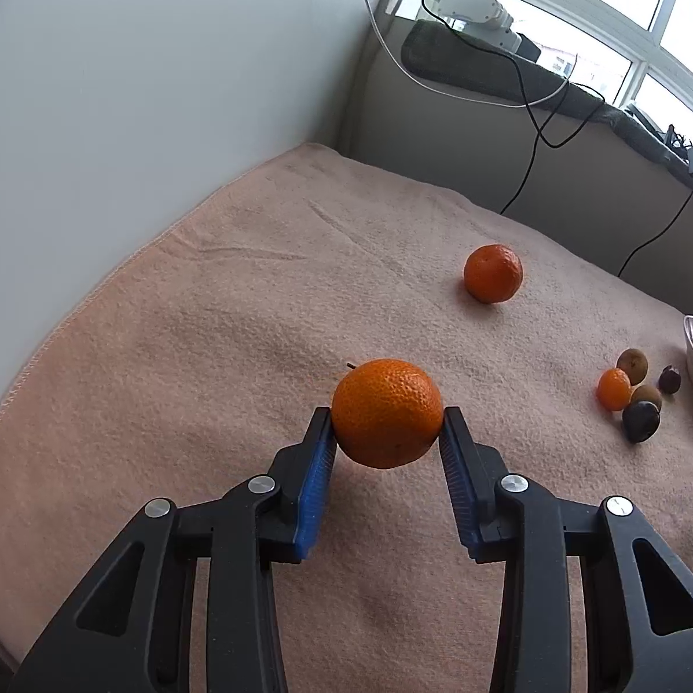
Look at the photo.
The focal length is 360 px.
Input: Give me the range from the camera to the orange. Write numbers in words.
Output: ten centimetres
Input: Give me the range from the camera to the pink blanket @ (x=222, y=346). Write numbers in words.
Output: fifteen centimetres
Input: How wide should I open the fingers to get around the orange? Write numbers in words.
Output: four centimetres
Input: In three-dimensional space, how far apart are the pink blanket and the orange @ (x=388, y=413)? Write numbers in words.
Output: nine centimetres
